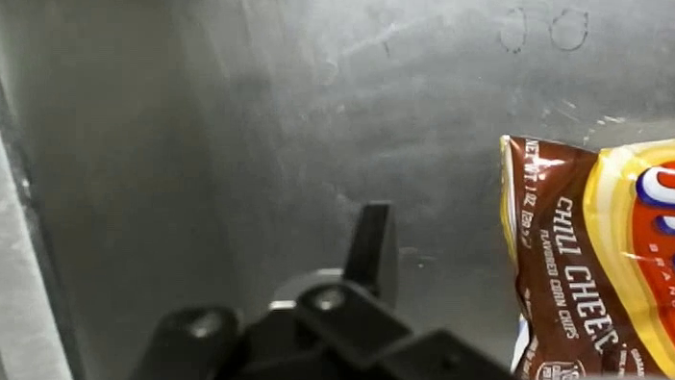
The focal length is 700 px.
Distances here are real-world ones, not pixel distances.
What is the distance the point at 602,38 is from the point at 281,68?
13.9 cm

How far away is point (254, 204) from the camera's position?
1.079 feet

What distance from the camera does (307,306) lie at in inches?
4.55

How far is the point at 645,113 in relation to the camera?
27.7cm

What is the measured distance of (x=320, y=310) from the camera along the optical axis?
0.373 ft

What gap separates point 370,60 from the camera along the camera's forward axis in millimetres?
304

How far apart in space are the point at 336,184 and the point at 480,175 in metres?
0.066

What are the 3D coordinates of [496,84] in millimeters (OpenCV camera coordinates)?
(68, -45, 292)

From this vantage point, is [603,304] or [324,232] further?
[324,232]

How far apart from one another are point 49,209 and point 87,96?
41 millimetres

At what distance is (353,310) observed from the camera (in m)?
0.112

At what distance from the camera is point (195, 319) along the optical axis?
0.115 m

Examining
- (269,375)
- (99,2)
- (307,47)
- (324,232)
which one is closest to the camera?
(269,375)

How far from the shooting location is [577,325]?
0.905 ft

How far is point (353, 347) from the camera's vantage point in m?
0.103

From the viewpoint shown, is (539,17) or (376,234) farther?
(539,17)

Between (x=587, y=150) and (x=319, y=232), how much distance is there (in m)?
0.129

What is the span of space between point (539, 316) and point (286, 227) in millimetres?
123

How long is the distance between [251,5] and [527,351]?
189mm

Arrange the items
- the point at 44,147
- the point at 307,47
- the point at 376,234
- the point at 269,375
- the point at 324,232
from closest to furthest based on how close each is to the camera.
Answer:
1. the point at 269,375
2. the point at 376,234
3. the point at 44,147
4. the point at 307,47
5. the point at 324,232

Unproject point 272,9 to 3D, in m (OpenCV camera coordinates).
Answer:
(-0.028, -0.079, 0.309)

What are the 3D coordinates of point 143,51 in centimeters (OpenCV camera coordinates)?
(-7.0, -5.2, 27.2)
